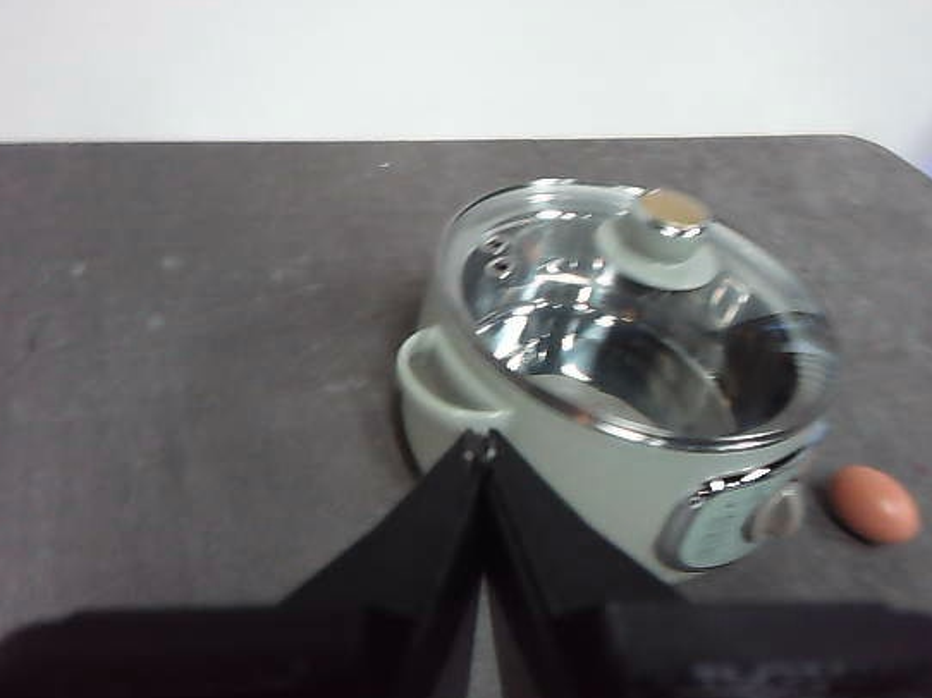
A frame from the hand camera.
3D distance between the lid near (633,344) and the brown egg near (874,504) ... 18.3 cm
the lid longest visible dimension ... 23.1 cm
the brown egg depth (from camera) ... 51.0 cm
depth to the lid ... 54.5 cm
